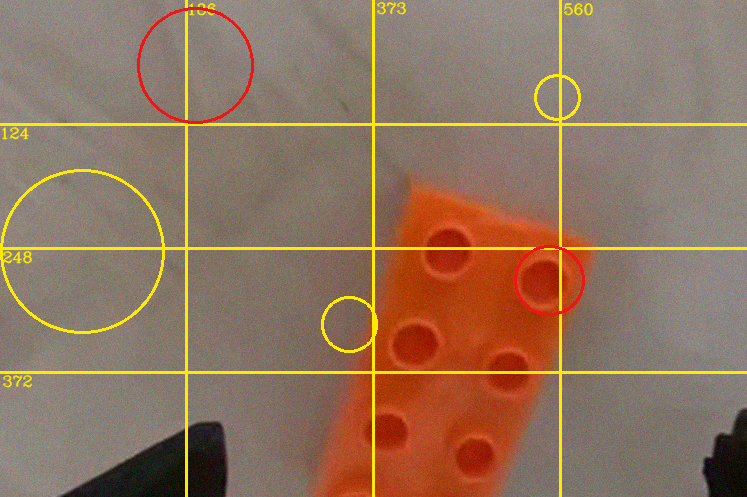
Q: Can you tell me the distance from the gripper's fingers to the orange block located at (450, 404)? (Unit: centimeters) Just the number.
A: 1.1
